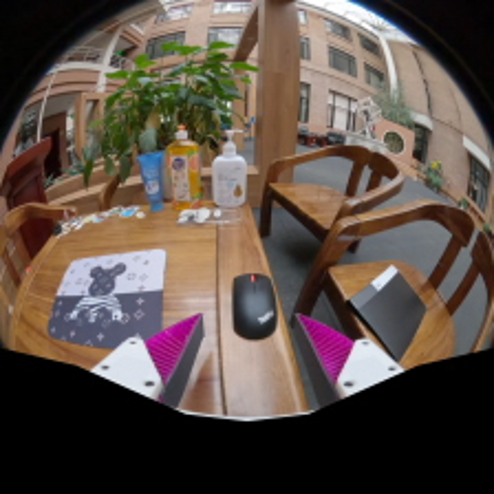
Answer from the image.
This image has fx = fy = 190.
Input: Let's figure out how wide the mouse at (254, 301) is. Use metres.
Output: 0.052m.
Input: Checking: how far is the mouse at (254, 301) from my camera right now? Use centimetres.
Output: 23.4cm.
